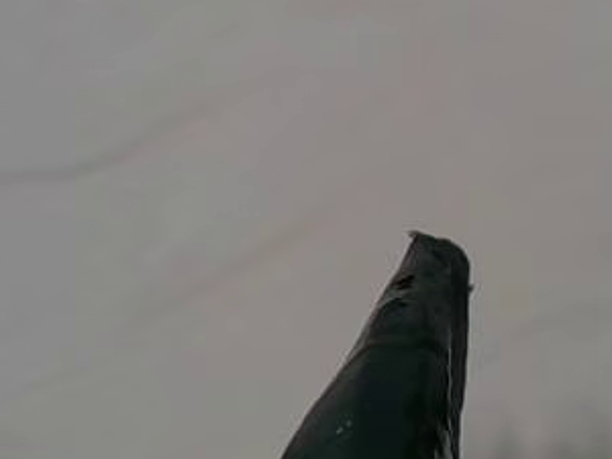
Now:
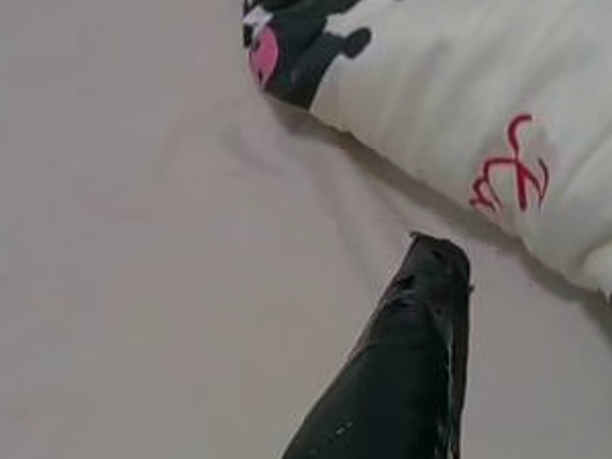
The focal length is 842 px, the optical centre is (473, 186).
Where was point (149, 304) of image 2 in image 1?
[416, 85]
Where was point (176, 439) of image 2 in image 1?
[522, 205]
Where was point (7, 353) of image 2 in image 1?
[273, 170]
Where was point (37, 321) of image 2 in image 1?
[291, 131]
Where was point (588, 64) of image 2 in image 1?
out of view
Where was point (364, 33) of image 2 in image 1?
out of view
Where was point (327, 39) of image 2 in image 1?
out of view
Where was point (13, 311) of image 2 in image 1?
[256, 128]
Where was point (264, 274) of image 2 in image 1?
[536, 26]
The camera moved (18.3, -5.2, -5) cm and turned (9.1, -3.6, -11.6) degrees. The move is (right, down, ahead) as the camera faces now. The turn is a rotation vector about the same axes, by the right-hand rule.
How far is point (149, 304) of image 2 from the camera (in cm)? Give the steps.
In image 1: (416, 85)
Lens distortion: small
With the camera's turn undone = (416, 85) rotated by (-9.1, 3.6, 11.6) degrees = (477, 214)
Disparity in x = 477 - 149 = 328 px
Pixels from centre = 477 - 473 = 4 px
Depth = (focal length * move right - pixels from centre * move ahead) / disparity = (842 * 18.3 - 4 * (-5)) / 328 = (15408.6 - (-20)) / 328 = 15428.6 / 328 = 47.0 cm
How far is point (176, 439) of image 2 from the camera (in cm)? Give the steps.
In image 1: (522, 205)
Lens distortion: small
With the camera's turn undone = (522, 205) rotated by (-9.1, 3.6, 11.6) degrees = (558, 355)
Disparity in x = 558 - 176 = 382 px
Pixels from centre = 558 - 473 = 85 px
Depth = (focal length * move right - pixels from centre * move ahead) / disparity = (842 * 18.3 - 85 * (-5)) / 382 = (15408.6 - (-425)) / 382 = 15833.6 / 382 = 41.4 cm
